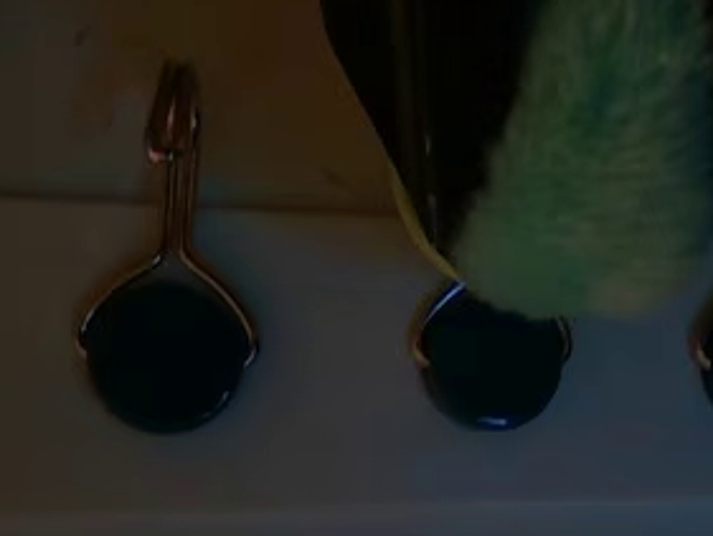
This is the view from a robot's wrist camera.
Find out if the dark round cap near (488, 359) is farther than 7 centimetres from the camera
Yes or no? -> Yes
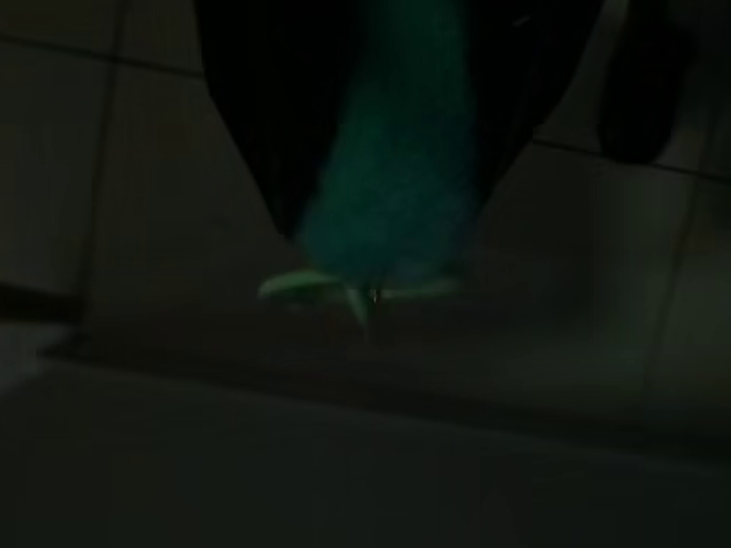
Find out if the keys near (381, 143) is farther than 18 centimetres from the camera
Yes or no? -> No
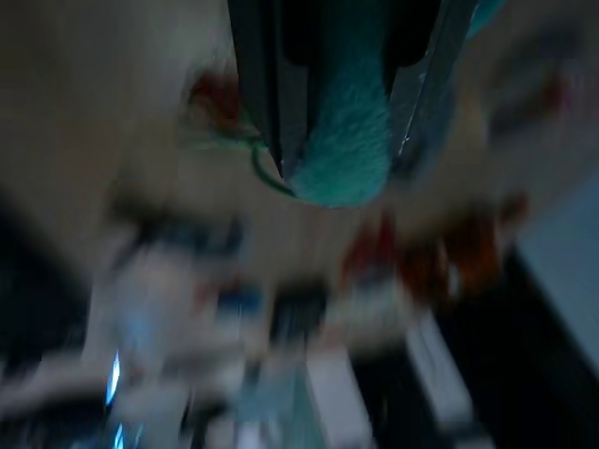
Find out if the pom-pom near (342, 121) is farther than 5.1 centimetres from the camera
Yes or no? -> Yes
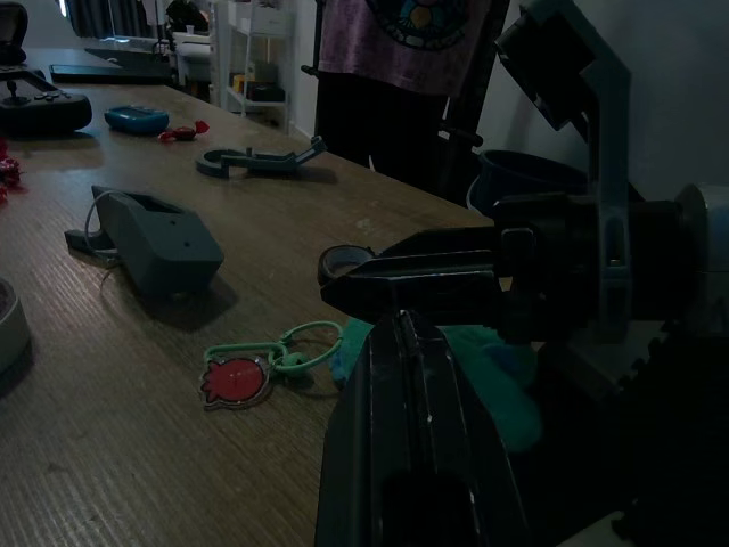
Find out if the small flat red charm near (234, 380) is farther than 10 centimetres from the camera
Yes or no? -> Yes
